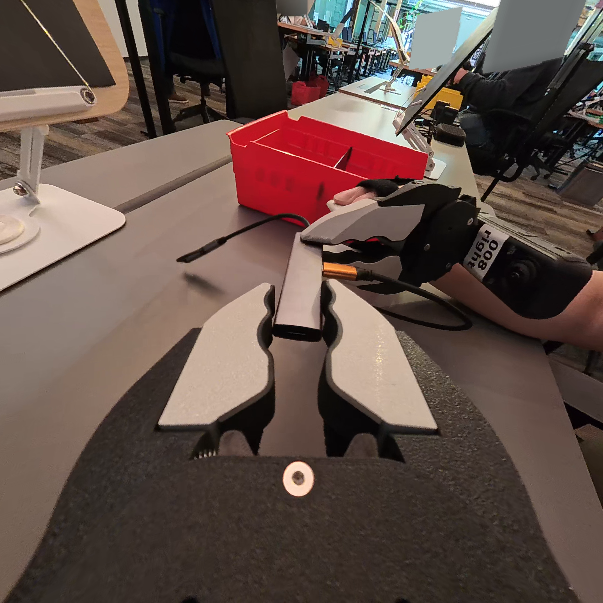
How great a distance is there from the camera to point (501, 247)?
0.609 ft

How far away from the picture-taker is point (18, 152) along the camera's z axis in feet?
5.72

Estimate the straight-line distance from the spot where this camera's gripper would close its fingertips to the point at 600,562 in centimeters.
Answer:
29.1

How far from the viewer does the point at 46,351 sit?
21.1 cm

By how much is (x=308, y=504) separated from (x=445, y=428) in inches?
1.52

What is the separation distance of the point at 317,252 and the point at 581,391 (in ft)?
1.83

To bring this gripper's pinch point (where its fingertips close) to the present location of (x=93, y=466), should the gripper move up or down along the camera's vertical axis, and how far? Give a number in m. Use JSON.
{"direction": "down", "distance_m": 0.044}

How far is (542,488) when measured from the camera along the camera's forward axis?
0.680ft

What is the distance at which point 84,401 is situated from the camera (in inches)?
7.54

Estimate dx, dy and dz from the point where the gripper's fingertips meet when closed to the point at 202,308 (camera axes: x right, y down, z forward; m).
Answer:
(-0.104, 0.016, 0.124)

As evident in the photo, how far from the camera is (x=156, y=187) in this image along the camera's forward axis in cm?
41.5

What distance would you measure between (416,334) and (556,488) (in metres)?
0.16

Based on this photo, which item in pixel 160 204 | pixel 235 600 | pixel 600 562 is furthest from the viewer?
pixel 160 204

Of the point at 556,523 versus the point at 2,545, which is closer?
the point at 2,545

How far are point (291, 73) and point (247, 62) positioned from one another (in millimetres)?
4498

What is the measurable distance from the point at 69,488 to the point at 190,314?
22.1 cm

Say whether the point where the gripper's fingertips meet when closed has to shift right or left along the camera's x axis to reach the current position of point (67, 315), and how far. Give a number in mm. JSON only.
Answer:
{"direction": "left", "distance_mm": 217}

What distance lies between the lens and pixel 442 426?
63 millimetres

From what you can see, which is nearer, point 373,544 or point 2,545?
point 373,544

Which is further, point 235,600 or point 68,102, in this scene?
point 68,102

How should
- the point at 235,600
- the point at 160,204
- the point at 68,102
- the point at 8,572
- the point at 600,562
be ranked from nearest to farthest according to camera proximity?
1. the point at 235,600
2. the point at 8,572
3. the point at 600,562
4. the point at 68,102
5. the point at 160,204

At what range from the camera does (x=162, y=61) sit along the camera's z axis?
2.18m

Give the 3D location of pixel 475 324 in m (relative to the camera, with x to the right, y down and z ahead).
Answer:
(0.224, 0.030, 0.327)

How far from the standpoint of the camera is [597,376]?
1.27m

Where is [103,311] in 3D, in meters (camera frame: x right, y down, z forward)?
(-0.192, 0.010, 0.245)

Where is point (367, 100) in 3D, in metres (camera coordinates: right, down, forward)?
(0.400, -1.208, 1.523)

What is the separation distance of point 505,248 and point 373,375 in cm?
17.4
